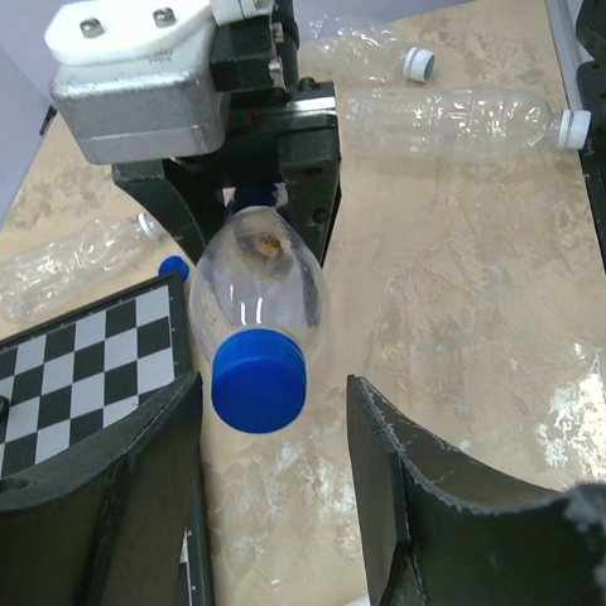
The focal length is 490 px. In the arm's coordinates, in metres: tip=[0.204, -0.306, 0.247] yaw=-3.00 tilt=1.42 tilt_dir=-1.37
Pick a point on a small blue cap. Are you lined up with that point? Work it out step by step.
Small blue cap: pixel (174, 264)
Where the gripper would land if lowered straight down: (272, 388)
Gap right in the image ≈ -0.203 m
Gap up in the image ≈ 0.247 m
Image right, in the arm's axes = (cos(yaw), sin(yaw)) = (cos(-3.00), sin(-3.00)) = (-0.990, -0.141)
Image up, in the arm's axes = (-sin(yaw), cos(yaw)) = (0.141, -0.990)
Move = gap right × image right + gap up × image up = -0.203 × (-0.990, -0.141) + 0.247 × (0.141, -0.990) = (0.236, -0.216) m
Goal = tip + move = (0.204, -0.306) + (0.236, -0.216) = (0.440, -0.522) m
Length of the move = √(0.236² + (-0.216)²) = 0.320 m
Lined up (within 0.02 m)? 0.320 ≥ 0.02, so no
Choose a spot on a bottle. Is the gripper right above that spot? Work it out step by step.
Bottle: pixel (463, 125)
Where the gripper would land if lowered straight down: (272, 388)
Gap right in the image ≈ 0.094 m
Gap up in the image ≈ 0.313 m
Image right, in the arm's axes = (cos(yaw), sin(yaw)) = (cos(-3.00), sin(-3.00)) = (-0.990, -0.141)
Image up, in the arm's axes = (-sin(yaw), cos(yaw)) = (0.141, -0.990)
Move = gap right × image right + gap up × image up = 0.094 × (-0.990, -0.141) + 0.313 × (0.141, -0.990) = (-0.049, -0.323) m
Goal = tip + move = (0.204, -0.306) + (-0.049, -0.323) = (0.155, -0.629) m
Length of the move = √((-0.049)² + (-0.323)²) = 0.327 m
Lined up (within 0.02 m)? 0.327 ≥ 0.02, so no
